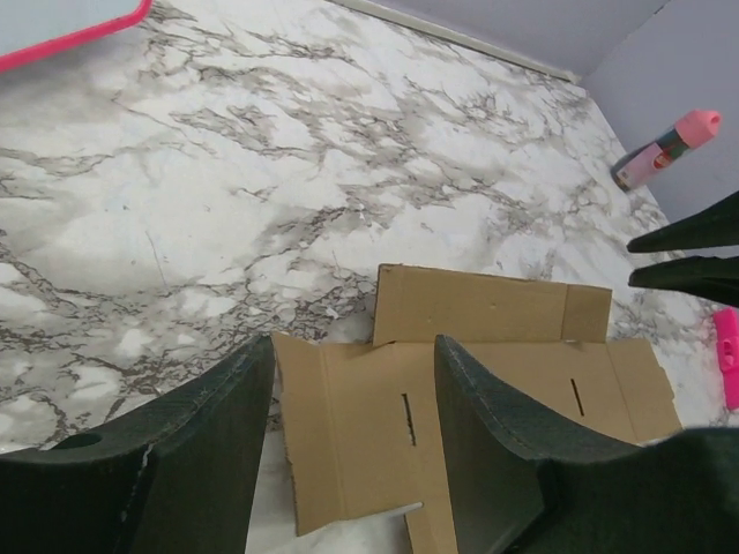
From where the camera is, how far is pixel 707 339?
607 mm

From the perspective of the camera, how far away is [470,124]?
51.4 cm

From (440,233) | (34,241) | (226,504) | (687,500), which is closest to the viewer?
(687,500)

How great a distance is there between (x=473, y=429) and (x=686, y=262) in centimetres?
21.9

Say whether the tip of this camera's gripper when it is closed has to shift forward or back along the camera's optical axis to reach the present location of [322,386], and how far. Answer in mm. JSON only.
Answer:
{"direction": "forward", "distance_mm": 113}

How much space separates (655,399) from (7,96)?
0.50 m

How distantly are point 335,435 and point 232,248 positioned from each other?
11.7cm

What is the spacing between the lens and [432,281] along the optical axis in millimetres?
308

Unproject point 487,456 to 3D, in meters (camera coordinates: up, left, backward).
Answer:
(-0.029, -0.019, -0.080)

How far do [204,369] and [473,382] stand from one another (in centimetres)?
17.1

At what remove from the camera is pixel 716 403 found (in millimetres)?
538

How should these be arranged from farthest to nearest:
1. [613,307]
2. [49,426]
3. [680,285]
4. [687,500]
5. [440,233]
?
[613,307] → [440,233] → [680,285] → [49,426] → [687,500]

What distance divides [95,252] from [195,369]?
7.3 cm

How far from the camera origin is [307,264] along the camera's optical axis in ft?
1.00

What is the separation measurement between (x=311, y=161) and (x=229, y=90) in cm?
7.1

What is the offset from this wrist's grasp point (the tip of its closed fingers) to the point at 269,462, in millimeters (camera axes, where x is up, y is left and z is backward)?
(-68, 42, -88)

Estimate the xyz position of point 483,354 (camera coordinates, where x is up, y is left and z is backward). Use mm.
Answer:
(-55, -80, -351)

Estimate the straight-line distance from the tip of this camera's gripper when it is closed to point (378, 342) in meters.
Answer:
0.14

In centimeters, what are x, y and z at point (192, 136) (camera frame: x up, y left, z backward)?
(8.4, 10.6, -30.2)

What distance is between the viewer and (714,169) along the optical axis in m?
0.71

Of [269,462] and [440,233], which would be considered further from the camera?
[440,233]

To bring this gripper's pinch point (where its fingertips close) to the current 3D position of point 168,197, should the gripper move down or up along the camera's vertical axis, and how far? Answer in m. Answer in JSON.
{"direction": "up", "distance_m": 0.063}

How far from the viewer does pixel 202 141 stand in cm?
30.6

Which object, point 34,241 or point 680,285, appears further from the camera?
point 680,285

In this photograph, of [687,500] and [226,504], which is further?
[226,504]

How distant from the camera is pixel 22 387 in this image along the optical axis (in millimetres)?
196

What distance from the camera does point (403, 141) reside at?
43.1cm
